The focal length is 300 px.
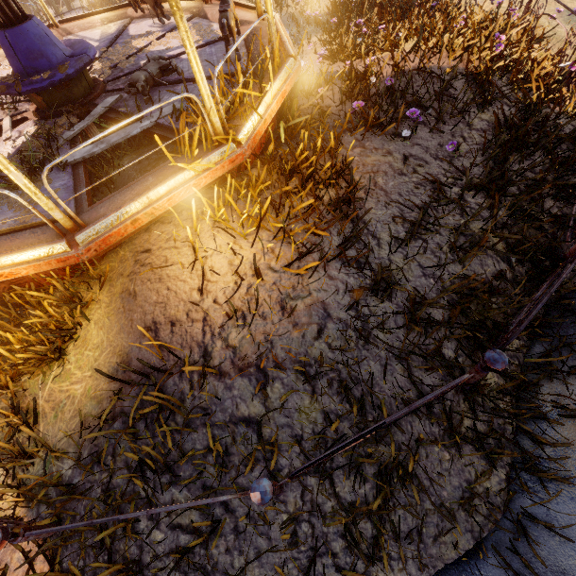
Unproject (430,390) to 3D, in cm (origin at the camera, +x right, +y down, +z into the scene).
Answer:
(137, 99, 294)

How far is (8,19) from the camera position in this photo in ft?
13.7

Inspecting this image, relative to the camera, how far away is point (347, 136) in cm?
507

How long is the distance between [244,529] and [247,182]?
392cm

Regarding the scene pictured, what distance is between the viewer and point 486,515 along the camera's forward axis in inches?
114

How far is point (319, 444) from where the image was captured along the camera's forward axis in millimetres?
2766

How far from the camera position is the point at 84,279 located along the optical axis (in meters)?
3.80

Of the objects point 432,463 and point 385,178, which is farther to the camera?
point 385,178

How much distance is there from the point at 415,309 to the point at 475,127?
3.39 meters

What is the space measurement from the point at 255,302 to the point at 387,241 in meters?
1.78

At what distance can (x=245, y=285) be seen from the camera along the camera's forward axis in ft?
10.1

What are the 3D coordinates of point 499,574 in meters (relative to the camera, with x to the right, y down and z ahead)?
(1.88, 2.54, 2.72)

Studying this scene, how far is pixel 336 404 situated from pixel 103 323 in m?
2.69

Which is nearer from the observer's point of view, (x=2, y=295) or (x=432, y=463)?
(x=432, y=463)

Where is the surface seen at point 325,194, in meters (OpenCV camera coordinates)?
(0.52, -1.31, 4.24)

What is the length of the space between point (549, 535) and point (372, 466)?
171 cm

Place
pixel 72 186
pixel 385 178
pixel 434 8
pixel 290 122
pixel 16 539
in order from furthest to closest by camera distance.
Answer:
pixel 434 8, pixel 290 122, pixel 385 178, pixel 72 186, pixel 16 539

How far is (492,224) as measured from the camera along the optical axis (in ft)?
11.4

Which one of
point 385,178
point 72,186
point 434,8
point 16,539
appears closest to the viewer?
point 16,539

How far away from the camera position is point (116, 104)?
4741 millimetres

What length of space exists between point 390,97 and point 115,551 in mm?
7041

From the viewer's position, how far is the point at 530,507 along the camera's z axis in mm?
2924

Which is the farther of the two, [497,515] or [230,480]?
[497,515]
